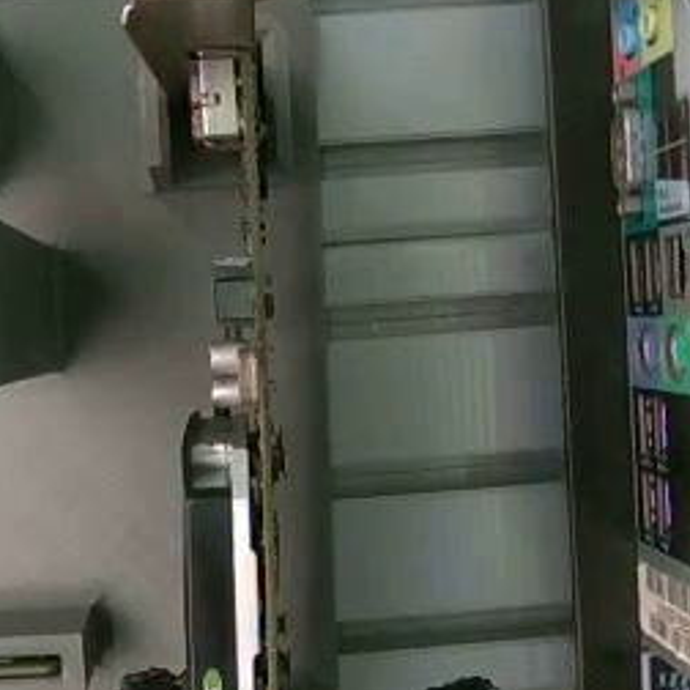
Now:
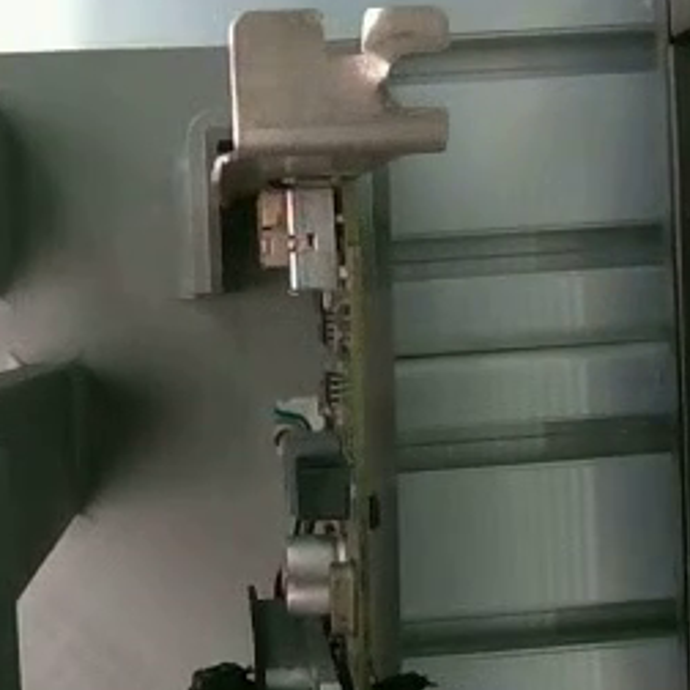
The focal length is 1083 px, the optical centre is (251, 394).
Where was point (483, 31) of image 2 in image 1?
out of view
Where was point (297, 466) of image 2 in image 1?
[221, 285]
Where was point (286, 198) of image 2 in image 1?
[199, 68]
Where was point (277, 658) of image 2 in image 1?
[202, 439]
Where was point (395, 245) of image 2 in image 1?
[324, 149]
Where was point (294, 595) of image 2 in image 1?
[219, 393]
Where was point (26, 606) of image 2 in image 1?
[15, 452]
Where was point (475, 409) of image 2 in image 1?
[392, 287]
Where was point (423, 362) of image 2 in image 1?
[350, 248]
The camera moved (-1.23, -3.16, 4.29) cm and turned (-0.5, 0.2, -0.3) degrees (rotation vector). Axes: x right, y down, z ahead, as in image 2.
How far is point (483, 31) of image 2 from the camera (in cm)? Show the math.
Same point in image 1: out of view, so can't triangulate
Estimated depth ≈ 21.6 cm
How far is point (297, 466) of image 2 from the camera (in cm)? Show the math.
Same point in image 1: (221, 285)
Lens distortion: small
With the camera's turn undone = (221, 285) rotated by (0.5, -0.2, 0.3) degrees = (218, 275)
Parallax in y = 275 - 466 = -191 px
Pixels from centre = 275 - 394 = -119 px
Depth = (focal length * move down - pixels from centre * move ahead) / parallax = (1083 * (-3.16) - (-119) * 4.29) / (-191) = (-3422.28 - (-510.51)) / (-191) = -2911.77 / (-191) = 15.2 cm
